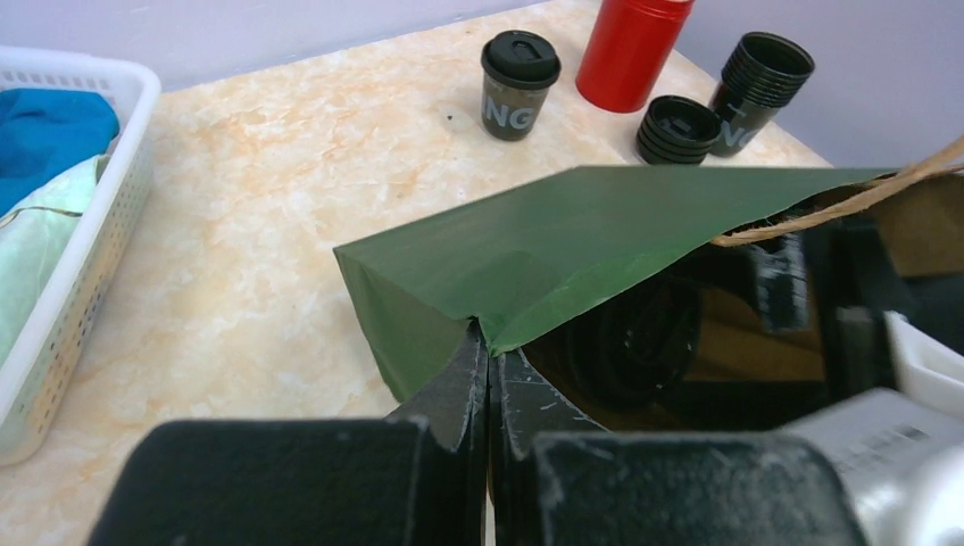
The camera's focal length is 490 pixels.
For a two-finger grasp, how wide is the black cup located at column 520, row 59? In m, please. around 0.072 meters
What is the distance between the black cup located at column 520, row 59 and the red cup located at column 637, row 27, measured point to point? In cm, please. around 16.9 centimeters
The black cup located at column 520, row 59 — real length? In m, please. around 0.118 meters
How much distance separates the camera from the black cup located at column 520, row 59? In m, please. around 0.521 meters
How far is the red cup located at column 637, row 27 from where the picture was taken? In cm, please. around 58.2 centimeters
